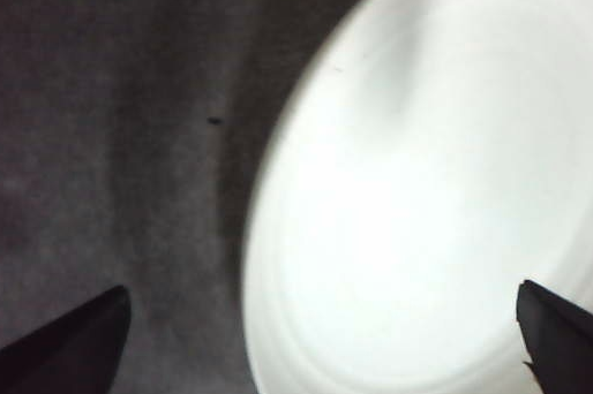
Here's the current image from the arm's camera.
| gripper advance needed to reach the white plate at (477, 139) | 8.1 cm. |
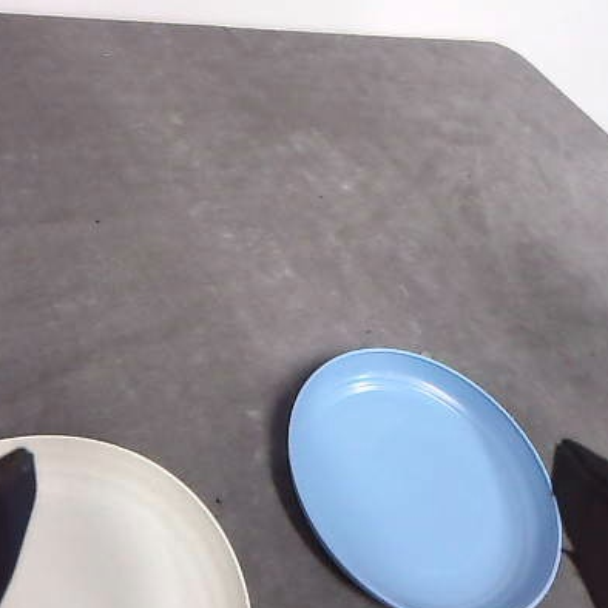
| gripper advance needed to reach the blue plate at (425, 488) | 29.5 cm. |
